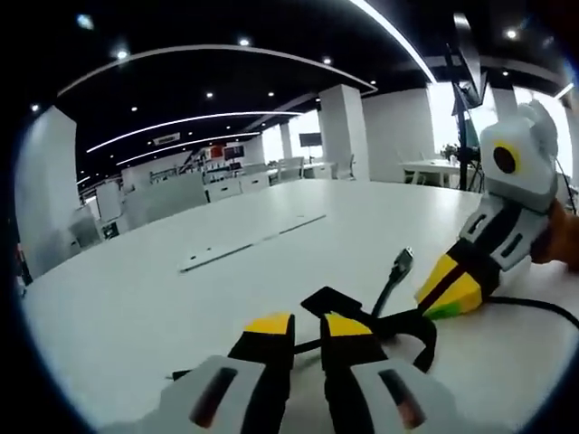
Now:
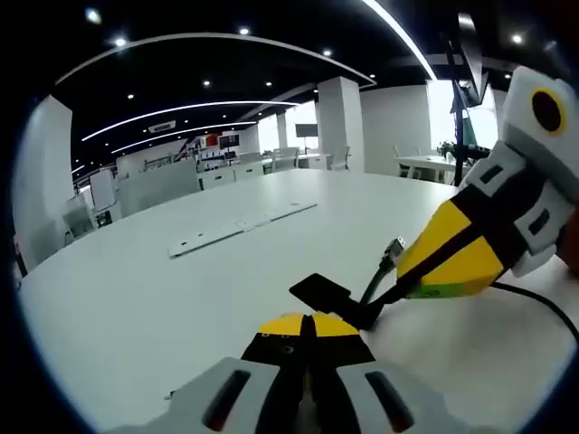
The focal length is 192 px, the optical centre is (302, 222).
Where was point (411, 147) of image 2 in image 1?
[414, 152]
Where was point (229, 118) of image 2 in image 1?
[233, 130]
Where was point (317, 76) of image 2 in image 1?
[318, 85]
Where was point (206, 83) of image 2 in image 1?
[209, 95]
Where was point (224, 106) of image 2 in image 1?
[228, 117]
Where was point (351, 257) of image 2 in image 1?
[361, 268]
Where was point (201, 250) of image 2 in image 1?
[211, 264]
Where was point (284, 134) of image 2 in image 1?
[288, 144]
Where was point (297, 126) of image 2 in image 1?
[300, 135]
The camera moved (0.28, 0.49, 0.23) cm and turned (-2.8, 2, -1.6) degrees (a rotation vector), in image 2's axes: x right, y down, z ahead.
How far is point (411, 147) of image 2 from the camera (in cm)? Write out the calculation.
Same point in image 1: (414, 152)
Lens distortion: too large to triangulate
Depth ≈ 394.0 cm
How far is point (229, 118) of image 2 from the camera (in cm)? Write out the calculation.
Same point in image 1: (233, 130)
Lens distortion: too large to triangulate
Depth ≈ 578.3 cm
